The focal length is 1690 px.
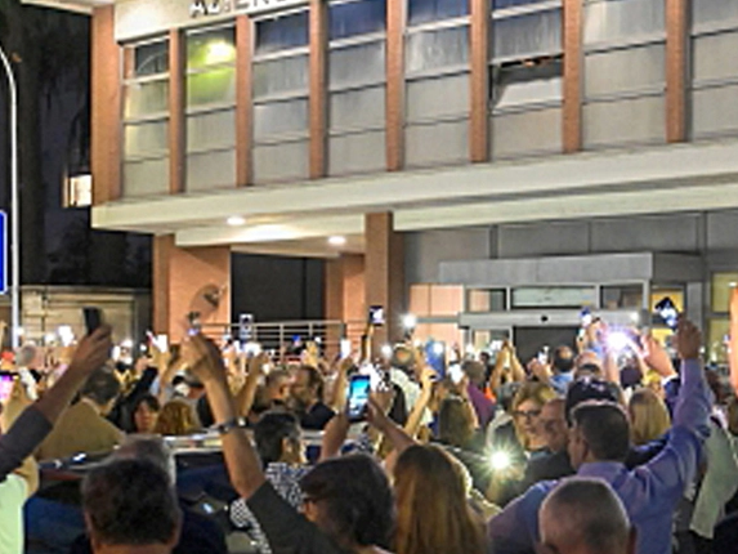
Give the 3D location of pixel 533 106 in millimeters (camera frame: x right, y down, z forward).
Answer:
(2547, -2644, 26058)

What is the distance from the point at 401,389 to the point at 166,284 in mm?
21430

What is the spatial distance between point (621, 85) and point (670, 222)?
7.66 ft

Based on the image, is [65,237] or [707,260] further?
[65,237]

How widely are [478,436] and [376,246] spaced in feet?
62.7

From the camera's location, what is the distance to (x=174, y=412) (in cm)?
1127

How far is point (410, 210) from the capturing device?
95.9ft

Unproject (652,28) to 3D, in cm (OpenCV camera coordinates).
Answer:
(411, -361, 2428)

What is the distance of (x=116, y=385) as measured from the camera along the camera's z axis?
11605mm

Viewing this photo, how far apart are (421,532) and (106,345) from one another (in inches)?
49.6

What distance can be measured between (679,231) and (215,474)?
1646 cm

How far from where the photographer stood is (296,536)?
17.4 feet

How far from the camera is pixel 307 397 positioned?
12.9 meters

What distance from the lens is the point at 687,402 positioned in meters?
6.86

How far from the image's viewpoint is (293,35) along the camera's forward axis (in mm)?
30224

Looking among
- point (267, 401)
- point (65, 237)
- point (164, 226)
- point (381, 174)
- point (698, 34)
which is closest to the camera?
point (267, 401)

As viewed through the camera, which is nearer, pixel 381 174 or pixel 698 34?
pixel 698 34

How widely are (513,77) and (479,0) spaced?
1333 mm

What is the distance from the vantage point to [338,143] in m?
29.3

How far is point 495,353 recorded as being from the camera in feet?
69.3

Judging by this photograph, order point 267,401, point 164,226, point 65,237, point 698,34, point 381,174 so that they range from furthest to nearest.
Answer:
point 65,237, point 164,226, point 381,174, point 698,34, point 267,401

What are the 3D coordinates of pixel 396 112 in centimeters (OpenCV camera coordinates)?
(45, -272, 2809)

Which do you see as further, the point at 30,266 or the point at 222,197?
the point at 30,266
